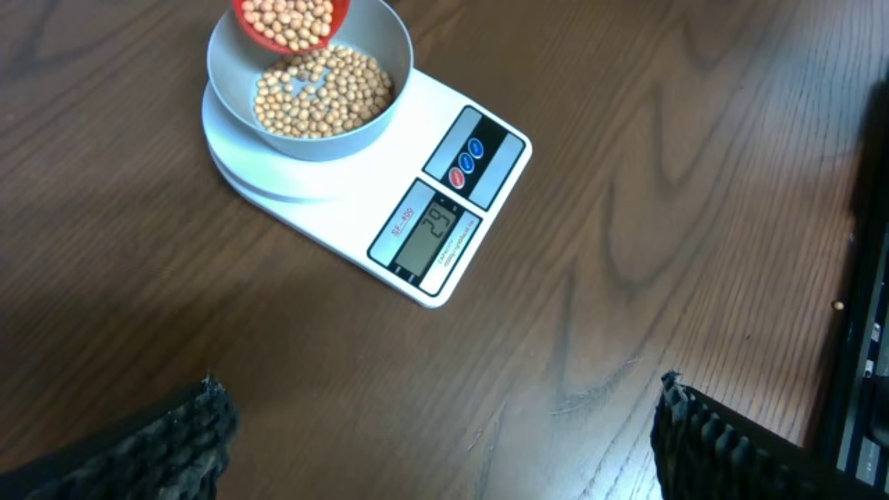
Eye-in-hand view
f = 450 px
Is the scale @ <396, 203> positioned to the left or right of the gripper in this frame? left
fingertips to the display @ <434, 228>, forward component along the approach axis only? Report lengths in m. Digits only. 0.217
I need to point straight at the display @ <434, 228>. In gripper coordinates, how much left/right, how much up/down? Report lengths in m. left: 0.010 / down: 0.052
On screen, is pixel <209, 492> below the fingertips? yes
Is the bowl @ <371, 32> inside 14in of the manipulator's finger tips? yes
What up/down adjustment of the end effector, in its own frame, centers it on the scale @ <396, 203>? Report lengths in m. down: 0.036
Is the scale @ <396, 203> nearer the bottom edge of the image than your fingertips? no
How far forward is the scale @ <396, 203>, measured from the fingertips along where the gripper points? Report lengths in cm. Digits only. 22.3
